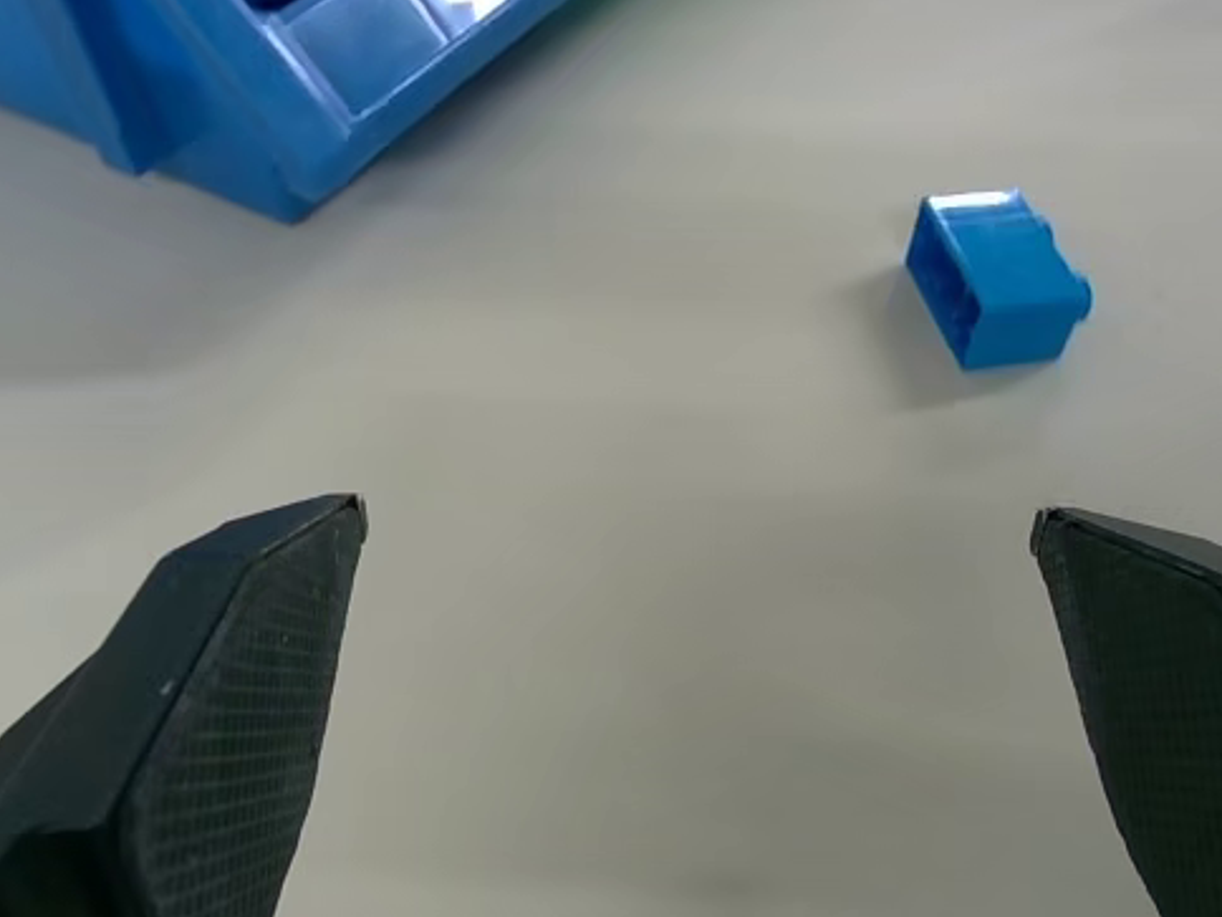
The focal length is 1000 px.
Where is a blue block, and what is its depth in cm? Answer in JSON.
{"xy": [996, 279], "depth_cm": 17.4}
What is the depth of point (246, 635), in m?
0.071
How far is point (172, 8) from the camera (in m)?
0.164
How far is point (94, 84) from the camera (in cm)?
19.1
